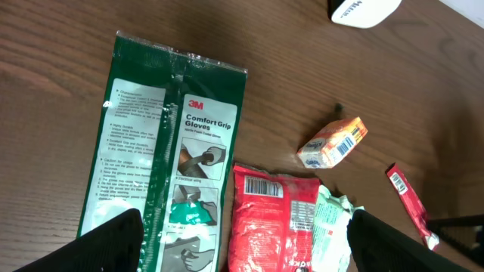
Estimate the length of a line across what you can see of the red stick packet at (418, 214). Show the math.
Actual size ≈ 14.5 cm
Endpoints: (392, 166), (435, 245)
Size in the image = √((435 − 392)² + (245 − 166)²) = 90 px
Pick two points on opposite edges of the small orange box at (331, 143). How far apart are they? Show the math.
Actual size ≈ 8.6 cm
Endpoints: (306, 167), (359, 118)
Size in the image = √((359 − 306)² + (167 − 118)²) = 72 px
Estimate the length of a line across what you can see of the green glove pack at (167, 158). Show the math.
Actual size ≈ 13.4 cm
Endpoints: (96, 145), (229, 170)
Size in the image = √((229 − 96)² + (170 − 145)²) = 135 px
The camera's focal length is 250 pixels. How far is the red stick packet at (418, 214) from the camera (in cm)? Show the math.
Distance from the camera = focal length × actual size ÷ size in the image = 250 × 14.5 ÷ 90 = 40.3 cm
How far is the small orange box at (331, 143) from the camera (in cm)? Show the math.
Distance from the camera = focal length × actual size ÷ size in the image = 250 × 8.6 ÷ 72 = 29.9 cm
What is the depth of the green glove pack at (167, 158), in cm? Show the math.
Distance from the camera = focal length × actual size ÷ size in the image = 250 × 13.4 ÷ 135 = 24.8 cm
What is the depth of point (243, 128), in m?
0.295
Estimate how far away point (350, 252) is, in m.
0.302
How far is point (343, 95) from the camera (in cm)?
35.7
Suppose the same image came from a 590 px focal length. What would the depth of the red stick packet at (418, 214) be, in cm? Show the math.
Distance from the camera = focal length × actual size ÷ size in the image = 590 × 14.5 ÷ 90 = 95.1 cm
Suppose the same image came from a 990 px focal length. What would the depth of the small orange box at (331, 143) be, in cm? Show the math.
Distance from the camera = focal length × actual size ÷ size in the image = 990 × 8.6 ÷ 72 = 118.2 cm
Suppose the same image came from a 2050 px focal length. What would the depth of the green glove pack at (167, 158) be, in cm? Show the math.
Distance from the camera = focal length × actual size ÷ size in the image = 2050 × 13.4 ÷ 135 = 203.5 cm
